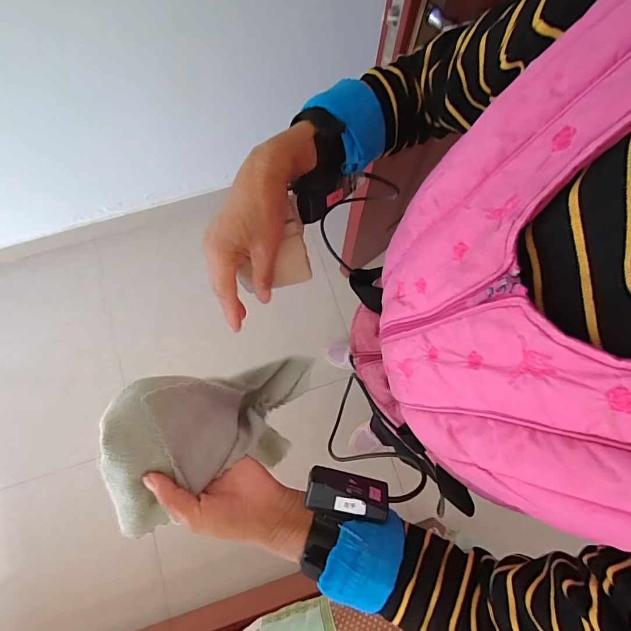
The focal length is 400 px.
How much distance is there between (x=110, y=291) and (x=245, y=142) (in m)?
0.716

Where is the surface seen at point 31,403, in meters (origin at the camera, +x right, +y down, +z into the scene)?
(-1.194, 0.370, 1.679)

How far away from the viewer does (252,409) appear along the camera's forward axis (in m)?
0.521

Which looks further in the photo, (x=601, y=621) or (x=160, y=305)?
(x=160, y=305)

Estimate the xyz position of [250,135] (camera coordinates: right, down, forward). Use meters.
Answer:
(-0.222, -0.609, 1.357)

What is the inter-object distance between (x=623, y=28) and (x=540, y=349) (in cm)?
15.0

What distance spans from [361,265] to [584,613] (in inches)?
51.08

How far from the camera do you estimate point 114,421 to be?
33.8cm

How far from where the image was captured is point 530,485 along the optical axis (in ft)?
0.690

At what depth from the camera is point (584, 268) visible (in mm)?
193

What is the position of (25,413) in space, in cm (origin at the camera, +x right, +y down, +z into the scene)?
(-122.5, 41.2, 168.9)

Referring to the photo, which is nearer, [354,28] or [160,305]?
[354,28]

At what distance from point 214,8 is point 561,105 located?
39.97 inches

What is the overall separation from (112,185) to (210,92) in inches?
18.16

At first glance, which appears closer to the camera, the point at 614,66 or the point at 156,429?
the point at 614,66

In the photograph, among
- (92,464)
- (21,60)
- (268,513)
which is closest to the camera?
(268,513)

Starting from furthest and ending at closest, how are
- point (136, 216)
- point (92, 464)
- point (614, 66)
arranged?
point (136, 216) > point (92, 464) > point (614, 66)

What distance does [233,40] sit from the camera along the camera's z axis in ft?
3.392

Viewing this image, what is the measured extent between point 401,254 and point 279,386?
29.3 centimetres

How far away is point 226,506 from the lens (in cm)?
33.7

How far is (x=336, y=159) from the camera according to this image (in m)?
0.366

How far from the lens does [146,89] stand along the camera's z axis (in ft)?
3.560

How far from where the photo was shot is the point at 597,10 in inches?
7.45
